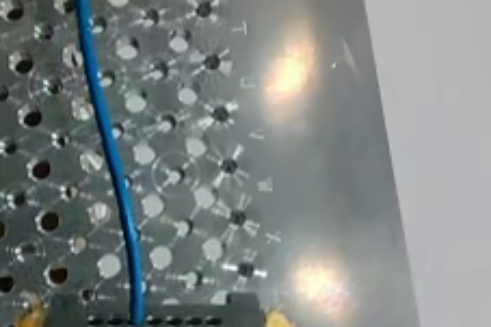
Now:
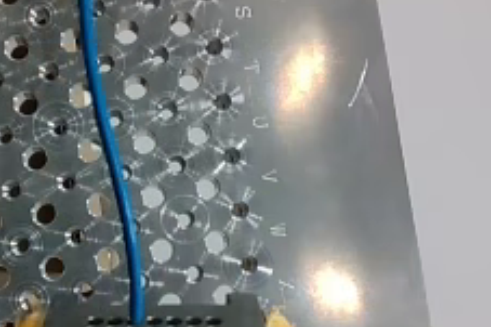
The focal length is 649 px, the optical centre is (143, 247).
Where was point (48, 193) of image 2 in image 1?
[52, 202]
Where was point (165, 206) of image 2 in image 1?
[165, 215]
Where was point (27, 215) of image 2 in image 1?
[31, 223]
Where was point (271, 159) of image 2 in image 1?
[266, 168]
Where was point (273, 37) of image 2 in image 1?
[268, 52]
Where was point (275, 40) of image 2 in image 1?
[270, 54]
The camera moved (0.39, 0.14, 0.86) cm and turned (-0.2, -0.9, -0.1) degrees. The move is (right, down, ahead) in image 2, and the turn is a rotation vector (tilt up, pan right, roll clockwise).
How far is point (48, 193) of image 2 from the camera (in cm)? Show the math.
In image 1: (52, 202)
Lens distortion: small
With the camera's turn undone = (52, 202) rotated by (0.2, 0.9, 0.1) degrees = (62, 200)
Disparity in x = 62 - 48 = 14 px
Pixels from centre = 62 - 143 = -81 px
Depth = (focal length · move right - pixels from centre · move ahead) / disparity = (649 · 0.39 - (-81) · 0.86) / 14 = (253.11 - (-69.66)) / 14 = 322.77 / 14 = 23.1 cm
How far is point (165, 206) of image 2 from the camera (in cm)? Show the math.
In image 1: (165, 215)
Lens distortion: small
With the camera's turn undone = (165, 215) rotated by (0.2, 0.9, 0.1) degrees = (175, 213)
Disparity in x = 175 - 165 = 10 px
Pixels from centre = 175 - 143 = 32 px
Depth = (focal length · move right - pixels from centre · move ahead) / disparity = (649 · 0.39 - 32 · 0.86) / 10 = (253.11 - 27.52) / 10 = 225.59 / 10 = 22.6 cm
